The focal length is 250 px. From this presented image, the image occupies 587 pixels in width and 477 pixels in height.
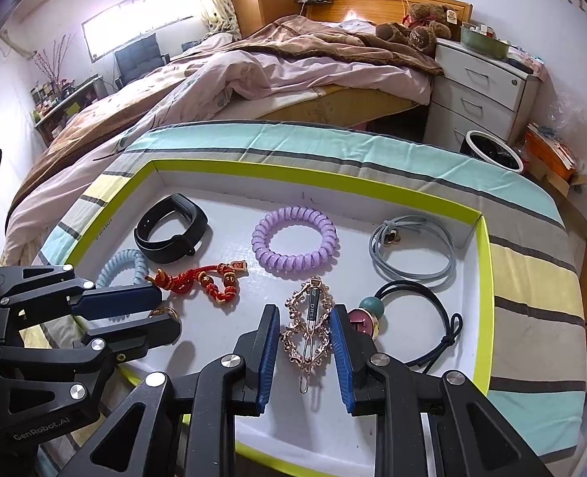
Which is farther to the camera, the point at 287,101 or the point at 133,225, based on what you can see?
the point at 287,101

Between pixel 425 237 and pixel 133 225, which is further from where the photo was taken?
pixel 133 225

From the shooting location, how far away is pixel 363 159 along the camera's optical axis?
0.212 meters

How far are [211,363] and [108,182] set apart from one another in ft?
1.045

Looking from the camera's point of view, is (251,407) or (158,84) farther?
(158,84)

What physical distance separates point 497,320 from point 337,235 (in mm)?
119

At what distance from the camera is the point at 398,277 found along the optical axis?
137 millimetres

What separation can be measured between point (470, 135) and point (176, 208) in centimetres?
93.2

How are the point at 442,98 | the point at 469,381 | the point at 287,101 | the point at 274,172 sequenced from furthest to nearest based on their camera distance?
1. the point at 442,98
2. the point at 287,101
3. the point at 274,172
4. the point at 469,381

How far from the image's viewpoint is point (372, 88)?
718mm

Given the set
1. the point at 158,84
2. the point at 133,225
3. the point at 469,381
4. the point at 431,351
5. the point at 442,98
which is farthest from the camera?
the point at 158,84

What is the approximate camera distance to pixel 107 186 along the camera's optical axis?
26.1 centimetres

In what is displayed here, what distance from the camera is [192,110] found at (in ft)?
1.727

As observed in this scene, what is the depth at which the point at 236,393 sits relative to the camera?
0.066 metres

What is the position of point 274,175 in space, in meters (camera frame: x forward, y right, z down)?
(0.172, -0.014, -0.044)

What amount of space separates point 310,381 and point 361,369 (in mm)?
48

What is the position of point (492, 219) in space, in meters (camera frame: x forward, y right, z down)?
(0.154, 0.159, -0.017)

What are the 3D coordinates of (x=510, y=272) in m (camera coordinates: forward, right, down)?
(0.125, 0.151, 0.022)

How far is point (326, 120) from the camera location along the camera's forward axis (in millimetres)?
756

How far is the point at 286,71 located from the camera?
0.656 meters

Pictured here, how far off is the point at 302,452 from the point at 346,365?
0.060 metres

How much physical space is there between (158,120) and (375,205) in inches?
21.98

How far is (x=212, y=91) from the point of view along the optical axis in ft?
1.742
